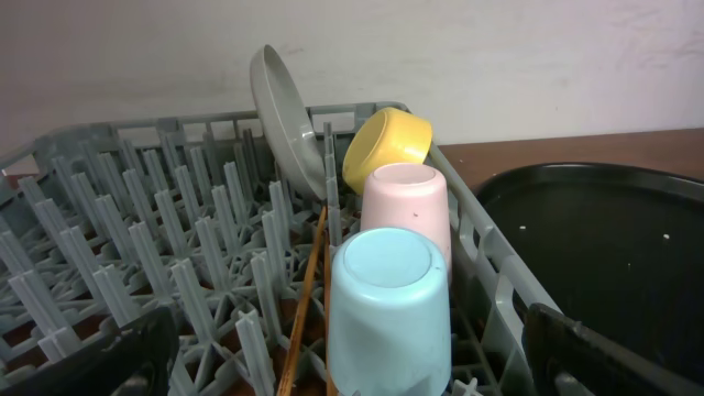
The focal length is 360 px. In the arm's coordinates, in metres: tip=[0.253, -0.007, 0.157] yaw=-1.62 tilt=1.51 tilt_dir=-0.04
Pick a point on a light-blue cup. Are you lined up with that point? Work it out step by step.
Light-blue cup: pixel (389, 355)
Going straight down, the gripper lands: below the picture
Gap right in the picture ≈ 0.015 m
Gap up in the picture ≈ 0.042 m
Picture right, in the arm's axes = (cos(yaw), sin(yaw)) = (cos(-1.62), sin(-1.62)) = (-0.049, -0.999)
Picture up, in the arm's axes = (-sin(yaw), cos(yaw)) = (0.999, -0.049)
Move = gap right × picture right + gap up × picture up = 0.015 × (-0.049, -0.999) + 0.042 × (0.999, -0.049) = (0.041, -0.017) m
New position = tip + move = (0.253, -0.007) + (0.041, -0.017) = (0.294, -0.024) m
Distance to move = √(0.041² + (-0.017)²) = 0.044 m
Lined up (within 0.02 m)? 0.044 ≥ 0.02, so no
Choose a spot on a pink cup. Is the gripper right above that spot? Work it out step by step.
Pink cup: pixel (404, 202)
Going straight down, the gripper lands: below the picture
Gap right in the picture ≈ 0.031 m
Gap up in the picture ≈ 0.134 m
Picture right, in the arm's axes = (cos(yaw), sin(yaw)) = (cos(-1.62), sin(-1.62)) = (-0.049, -0.999)
Picture up, in the arm's axes = (-sin(yaw), cos(yaw)) = (0.999, -0.049)
Move = gap right × picture right + gap up × picture up = 0.031 × (-0.049, -0.999) + 0.134 × (0.999, -0.049) = (0.132, -0.038) m
New position = tip + move = (0.253, -0.007) + (0.132, -0.038) = (0.385, -0.045) m
Distance to move = √(0.132² + (-0.038)²) = 0.137 m
Lined up (within 0.02 m)? 0.137 ≥ 0.02, so no
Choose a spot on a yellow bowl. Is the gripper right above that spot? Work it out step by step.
Yellow bowl: pixel (394, 135)
Going straight down, the gripper lands: below the picture
Gap right in the picture ≈ 0.038 m
Gap up in the picture ≈ 0.280 m
Picture right, in the arm's axes = (cos(yaw), sin(yaw)) = (cos(-1.62), sin(-1.62)) = (-0.049, -0.999)
Picture up, in the arm's axes = (-sin(yaw), cos(yaw)) = (0.999, -0.049)
Move = gap right × picture right + gap up × picture up = 0.038 × (-0.049, -0.999) + 0.280 × (0.999, -0.049) = (0.278, -0.052) m
New position = tip + move = (0.253, -0.007) + (0.278, -0.052) = (0.531, -0.059) m
Distance to move = √(0.278² + (-0.052)²) = 0.283 m
Lined up (within 0.02 m)? 0.283 ≥ 0.02, so no
